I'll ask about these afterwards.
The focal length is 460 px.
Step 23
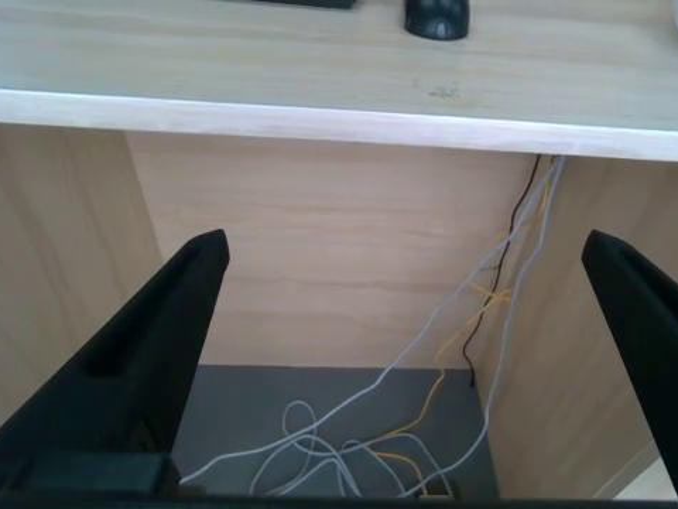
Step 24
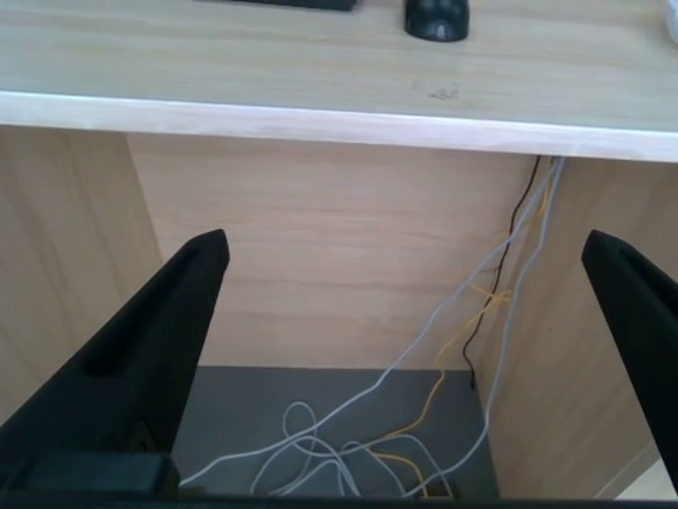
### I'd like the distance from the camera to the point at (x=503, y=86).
About 27.2cm from the camera.

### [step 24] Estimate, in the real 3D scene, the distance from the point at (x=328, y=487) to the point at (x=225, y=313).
That's roughly 45.6cm.

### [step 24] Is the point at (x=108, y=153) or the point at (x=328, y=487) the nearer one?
The point at (x=108, y=153), it seems.

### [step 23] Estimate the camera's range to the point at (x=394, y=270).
Close to 100.3cm.

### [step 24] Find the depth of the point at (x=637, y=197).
Close to 59.7cm.

